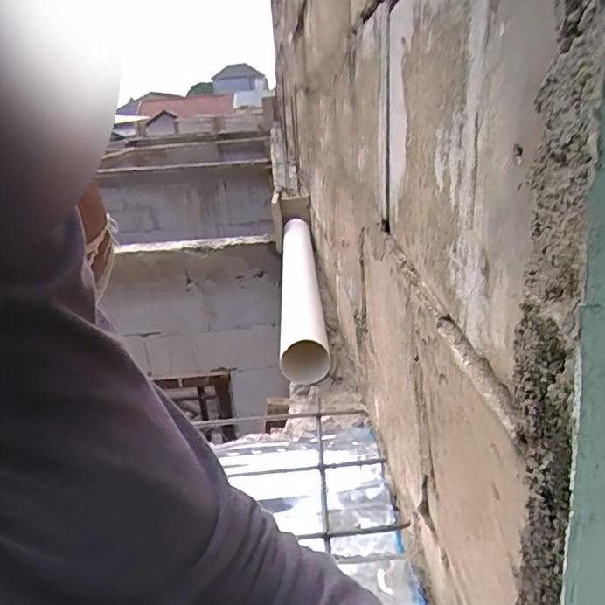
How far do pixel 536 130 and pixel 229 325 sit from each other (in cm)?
203.5

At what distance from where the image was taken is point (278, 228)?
6.014ft

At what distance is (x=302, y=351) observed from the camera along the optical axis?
0.91 meters

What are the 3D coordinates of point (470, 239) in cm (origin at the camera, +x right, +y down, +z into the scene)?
(8.7, -3.3, 27.2)

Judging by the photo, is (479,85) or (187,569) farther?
(479,85)

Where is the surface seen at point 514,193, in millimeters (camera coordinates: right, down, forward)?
(86, -44, 214)

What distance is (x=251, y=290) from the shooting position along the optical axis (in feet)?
6.94

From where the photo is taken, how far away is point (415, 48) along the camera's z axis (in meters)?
0.36

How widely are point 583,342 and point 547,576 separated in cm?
11.0

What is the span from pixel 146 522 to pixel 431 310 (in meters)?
0.23

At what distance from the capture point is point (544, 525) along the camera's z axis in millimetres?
207

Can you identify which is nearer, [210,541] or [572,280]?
[572,280]

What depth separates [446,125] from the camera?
0.996 feet

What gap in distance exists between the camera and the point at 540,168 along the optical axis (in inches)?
7.10

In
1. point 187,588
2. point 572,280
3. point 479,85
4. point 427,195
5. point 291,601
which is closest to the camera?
point 572,280

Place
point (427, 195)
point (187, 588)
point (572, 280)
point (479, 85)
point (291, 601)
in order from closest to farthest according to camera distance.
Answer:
1. point (572, 280)
2. point (187, 588)
3. point (291, 601)
4. point (479, 85)
5. point (427, 195)

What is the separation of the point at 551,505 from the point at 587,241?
0.352 ft

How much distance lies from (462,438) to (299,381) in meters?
0.63

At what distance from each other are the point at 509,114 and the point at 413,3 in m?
0.19

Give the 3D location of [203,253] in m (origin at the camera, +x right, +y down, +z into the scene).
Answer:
(-0.378, -0.188, 2.003)

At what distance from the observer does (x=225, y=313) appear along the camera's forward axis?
215.9 cm

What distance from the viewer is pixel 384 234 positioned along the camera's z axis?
1.784 ft

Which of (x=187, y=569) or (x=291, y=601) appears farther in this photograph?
(x=291, y=601)
